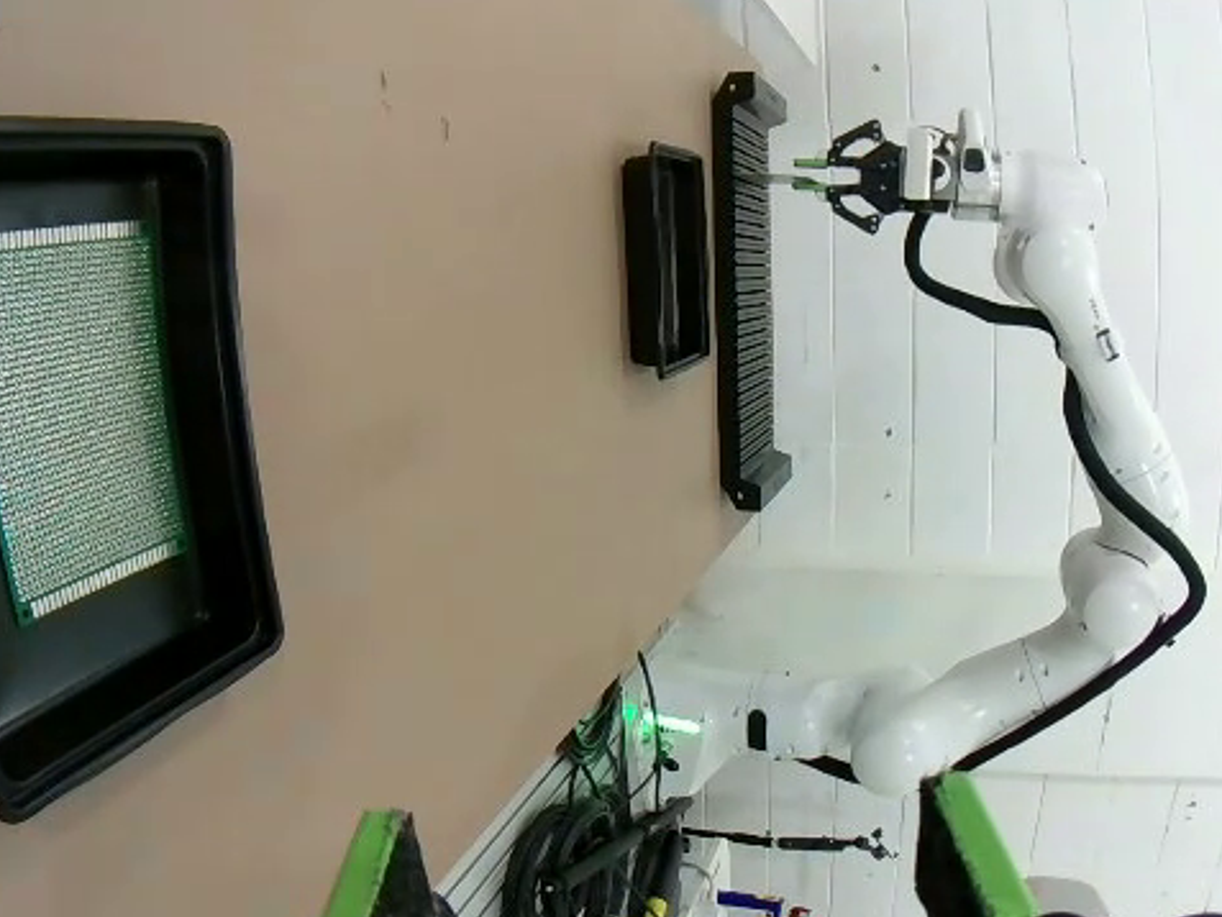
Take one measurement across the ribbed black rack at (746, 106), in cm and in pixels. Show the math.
True size: about 48.4 cm
Opposite edges: (748, 72), (754, 510)
Size in the image = sqrt((754 - 748)^2 + (510 - 72)^2) = 438 px
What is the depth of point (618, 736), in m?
1.104
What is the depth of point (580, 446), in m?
0.646
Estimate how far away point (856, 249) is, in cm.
207.9
